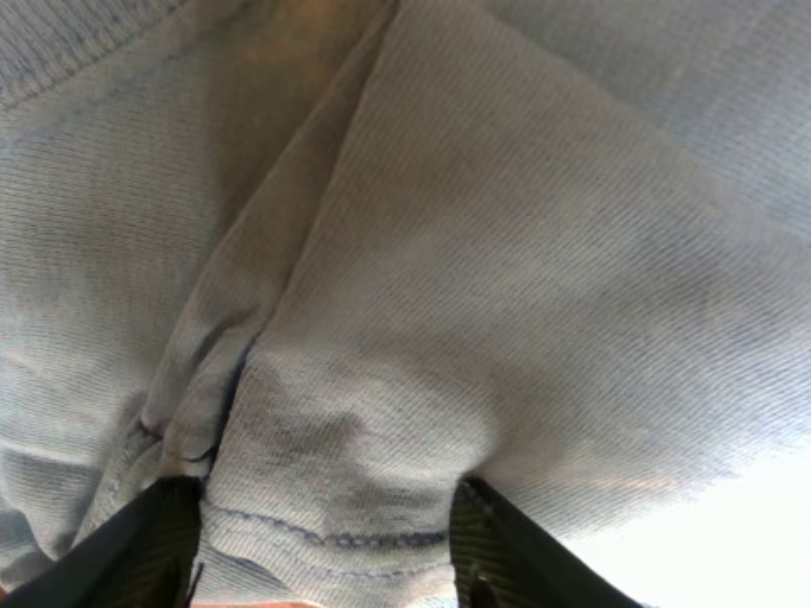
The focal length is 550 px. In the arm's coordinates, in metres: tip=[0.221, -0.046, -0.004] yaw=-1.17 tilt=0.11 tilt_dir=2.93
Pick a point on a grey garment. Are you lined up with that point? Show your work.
Grey garment: at (386, 213)
Spot straight below the gripper: (324, 499)
Offset right in the picture ≈ 0.007 m
Offset up in the picture ≈ 0.052 m
Picture right, in the arm's axes = (cos(yaw), sin(yaw)) = (cos(-1.17), sin(-1.17)) = (0.390, -0.921)
Picture up, in the arm's axes = (-sin(yaw), cos(yaw)) = (0.921, 0.390)
Move = offset right × picture right + offset up × picture up = 0.007 × (0.390, -0.921) + 0.052 × (0.921, 0.390) = (0.051, 0.014) m
Goal = tip + move = (0.221, -0.046) + (0.051, 0.014) = (0.272, -0.032) m
Distance to move = √(0.051² + 0.014²) = 0.053 m
Lined up (within 0.02 m)? 0.053 ≥ 0.02, so no
